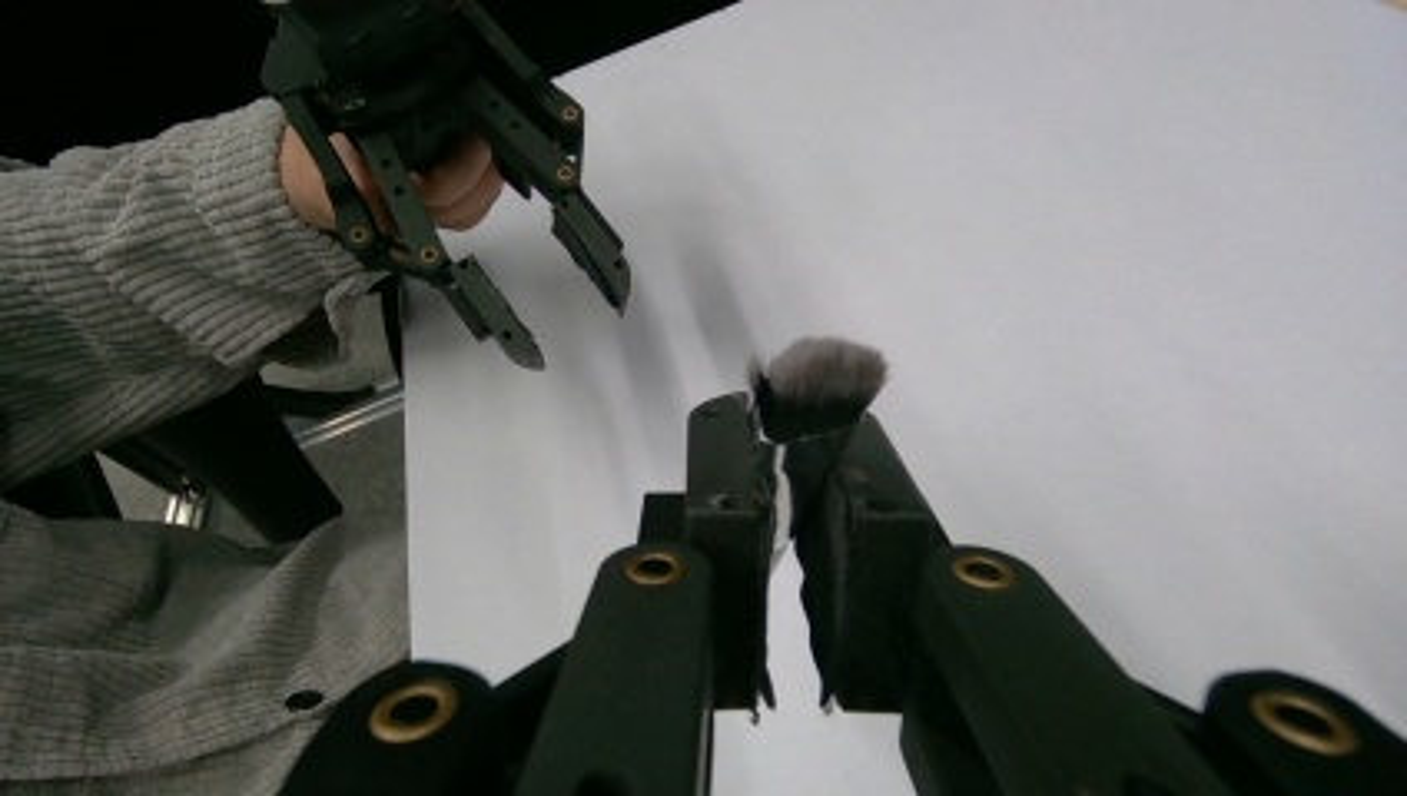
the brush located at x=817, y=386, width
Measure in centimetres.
approx. 1.2 centimetres
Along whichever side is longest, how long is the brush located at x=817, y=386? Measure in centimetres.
approx. 1.7 centimetres
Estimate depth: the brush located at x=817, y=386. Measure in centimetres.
approx. 8.9 centimetres
